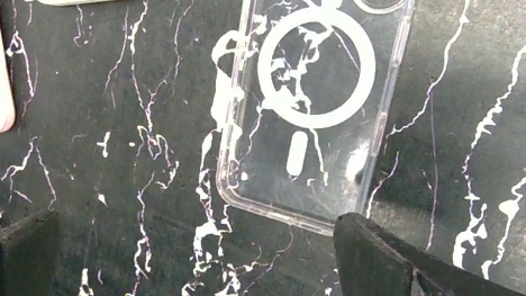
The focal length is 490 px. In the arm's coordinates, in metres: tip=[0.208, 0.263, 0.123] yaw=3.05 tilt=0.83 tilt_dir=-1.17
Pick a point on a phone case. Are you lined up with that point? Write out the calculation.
Phone case: at (317, 57)
Spot straight below the gripper: (301, 167)
Offset right in the image ~ 0.007 m
Offset up in the image ~ 0.053 m
Image right, in the arm's axes = (cos(yaw), sin(yaw)) = (cos(3.05), sin(3.05)) = (-0.996, 0.091)
Image up, in the arm's axes = (-sin(yaw), cos(yaw)) = (-0.091, -0.996)
Move = offset right * image right + offset up * image up = 0.007 * (-0.996, 0.091) + 0.053 * (-0.091, -0.996) = (-0.012, -0.052) m
Goal = tip + move = (0.208, 0.263) + (-0.012, -0.052) = (0.196, 0.211) m
Length of the move = sqrt((-0.012)**2 + (-0.052)**2) = 0.053 m
Lined up (within 0.02 m)? 0.053 >= 0.02, so no
